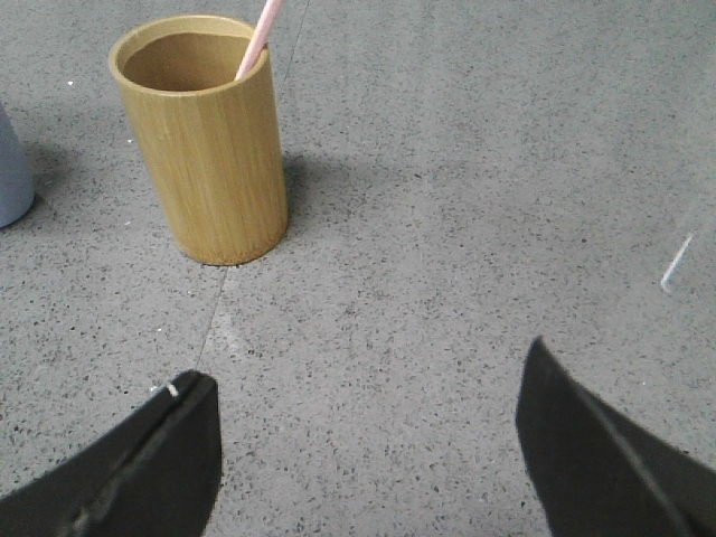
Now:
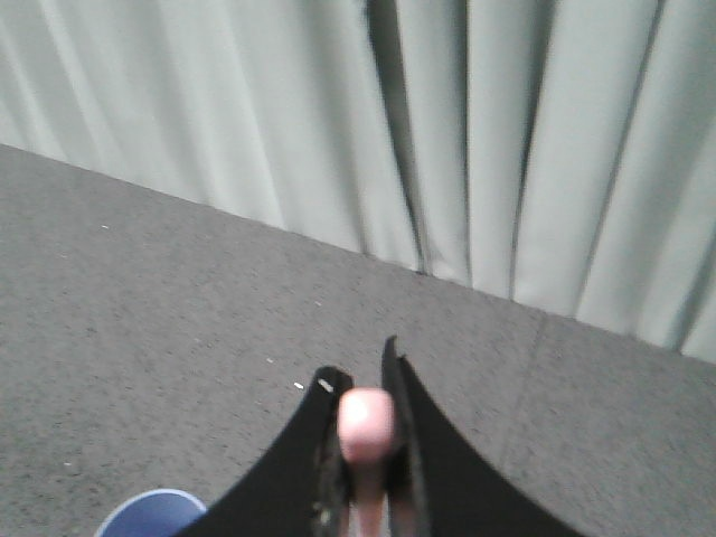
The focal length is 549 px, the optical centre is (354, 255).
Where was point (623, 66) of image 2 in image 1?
out of view
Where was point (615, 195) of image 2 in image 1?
out of view
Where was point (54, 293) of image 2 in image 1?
out of view
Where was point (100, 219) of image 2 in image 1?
out of view
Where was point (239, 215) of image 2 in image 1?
out of view
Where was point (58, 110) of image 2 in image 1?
out of view
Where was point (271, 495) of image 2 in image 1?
on the gripper
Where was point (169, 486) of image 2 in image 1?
out of view
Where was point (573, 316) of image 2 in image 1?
out of view
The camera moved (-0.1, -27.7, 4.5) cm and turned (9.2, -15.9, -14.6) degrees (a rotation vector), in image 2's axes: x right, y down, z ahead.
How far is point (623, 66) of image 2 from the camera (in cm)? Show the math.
Same point in image 1: out of view, so can't triangulate
Depth by eye ≈ 42.9 cm
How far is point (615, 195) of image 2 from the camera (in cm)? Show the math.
Same point in image 1: out of view, so can't triangulate
Depth by eye ≈ 50.5 cm
